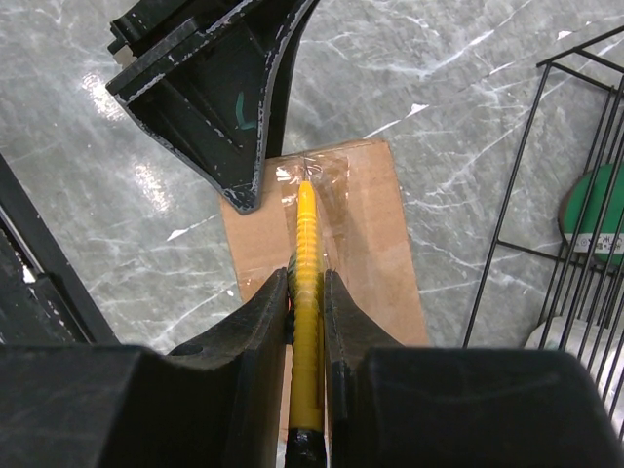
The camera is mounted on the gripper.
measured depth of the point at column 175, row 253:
42.1 centimetres
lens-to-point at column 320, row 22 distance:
41.1 centimetres
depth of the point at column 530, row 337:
45.8 centimetres
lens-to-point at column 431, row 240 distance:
45.2 centimetres
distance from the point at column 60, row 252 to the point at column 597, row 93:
64.3 centimetres
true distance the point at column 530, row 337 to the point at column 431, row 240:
17.0 centimetres
